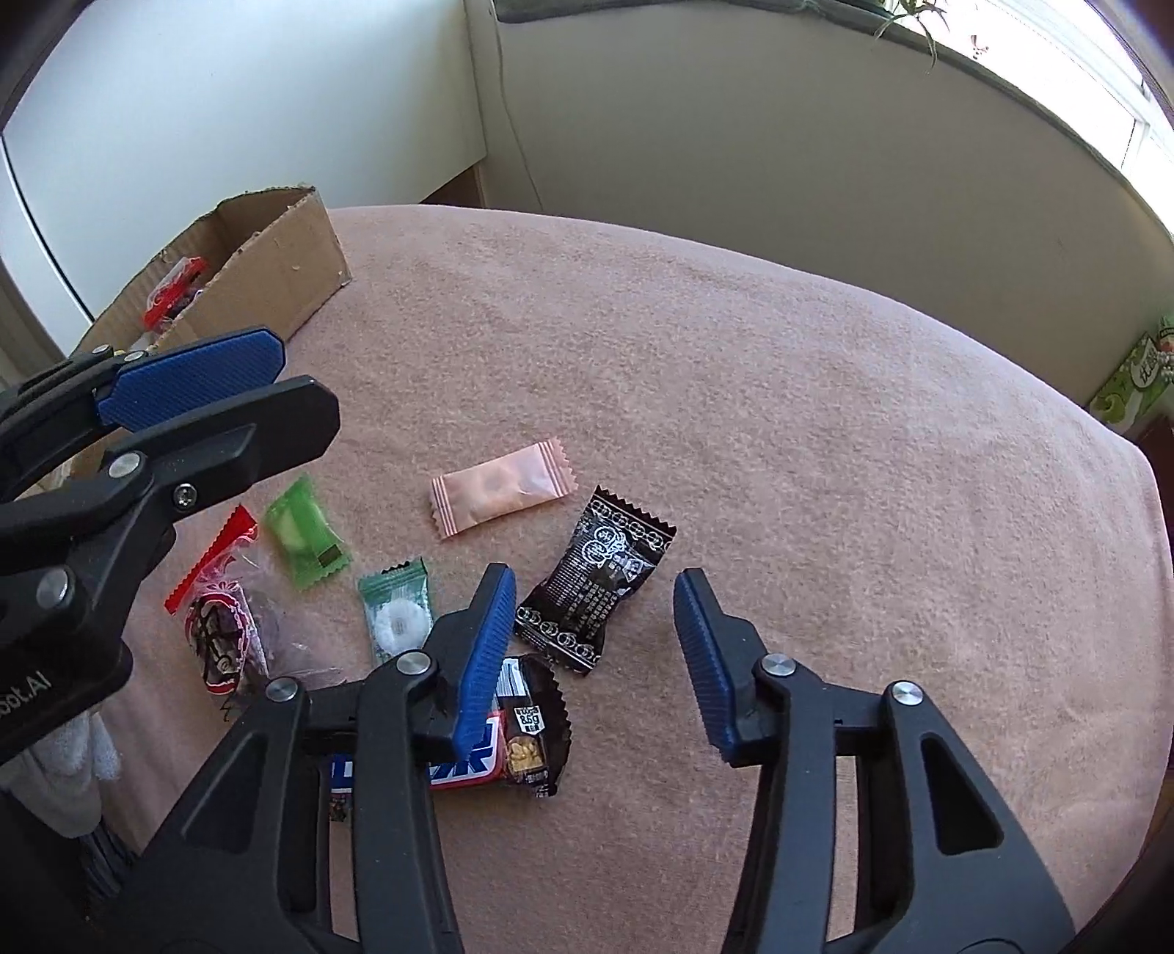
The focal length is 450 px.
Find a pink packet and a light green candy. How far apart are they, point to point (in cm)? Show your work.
Pink packet: pixel (499, 494), depth ≈ 14.5 cm
Light green candy: pixel (304, 532), depth ≈ 13.9 cm
Gap across the image ≈ 7.5 cm
Depth gap = 14.5 - 13.9 = 0.6 cm
Distance = sqrt(gap across the image^2 + depth gap^2) = sqrt(7.5^2 + 0.6^2) = 7.5 cm
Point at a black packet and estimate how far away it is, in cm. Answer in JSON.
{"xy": [596, 585], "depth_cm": 12.6}
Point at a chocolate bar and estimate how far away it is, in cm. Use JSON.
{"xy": [513, 740], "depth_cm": 9.8}
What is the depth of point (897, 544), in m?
0.132
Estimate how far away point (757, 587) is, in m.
0.130
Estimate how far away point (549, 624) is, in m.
0.125
